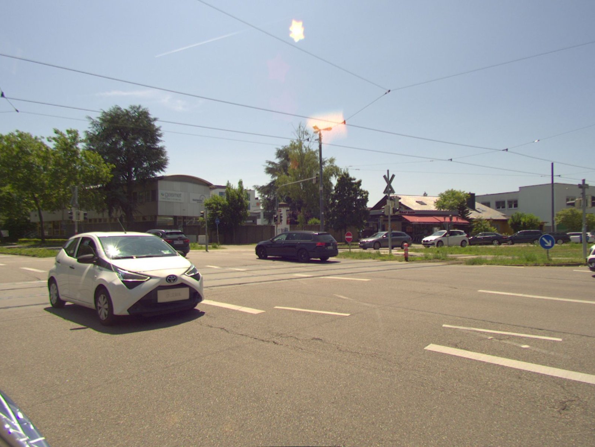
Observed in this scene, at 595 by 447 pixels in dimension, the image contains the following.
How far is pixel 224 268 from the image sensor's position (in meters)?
15.7

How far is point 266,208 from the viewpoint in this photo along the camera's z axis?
70.5 meters

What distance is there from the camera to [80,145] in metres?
42.2

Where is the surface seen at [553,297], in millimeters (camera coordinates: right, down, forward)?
(5007, 1410, 7206)

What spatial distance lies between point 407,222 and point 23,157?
50631 millimetres

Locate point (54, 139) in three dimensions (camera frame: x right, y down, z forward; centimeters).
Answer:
(-2574, -869, 3960)

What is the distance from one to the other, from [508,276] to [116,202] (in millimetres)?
44927

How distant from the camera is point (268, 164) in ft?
232

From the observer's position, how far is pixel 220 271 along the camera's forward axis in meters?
14.5

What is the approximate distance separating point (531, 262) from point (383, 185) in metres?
10.6

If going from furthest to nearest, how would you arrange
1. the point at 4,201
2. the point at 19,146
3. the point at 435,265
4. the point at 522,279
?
the point at 4,201 → the point at 19,146 → the point at 435,265 → the point at 522,279

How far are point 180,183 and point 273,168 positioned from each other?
21.5 m

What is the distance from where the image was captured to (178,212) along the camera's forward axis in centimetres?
5372

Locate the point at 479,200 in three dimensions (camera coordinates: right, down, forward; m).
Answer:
(36.78, -4.55, 74.74)

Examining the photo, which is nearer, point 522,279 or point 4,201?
point 522,279

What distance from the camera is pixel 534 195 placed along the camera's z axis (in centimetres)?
6455

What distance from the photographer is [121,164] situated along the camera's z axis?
52.4 meters

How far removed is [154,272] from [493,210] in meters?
76.7

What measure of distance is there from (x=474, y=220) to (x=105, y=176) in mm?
46549

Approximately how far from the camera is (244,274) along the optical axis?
13066 mm

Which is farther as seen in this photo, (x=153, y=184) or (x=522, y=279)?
(x=153, y=184)

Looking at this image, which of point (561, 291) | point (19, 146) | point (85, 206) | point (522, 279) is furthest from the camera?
point (19, 146)

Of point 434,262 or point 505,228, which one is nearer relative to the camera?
point 434,262
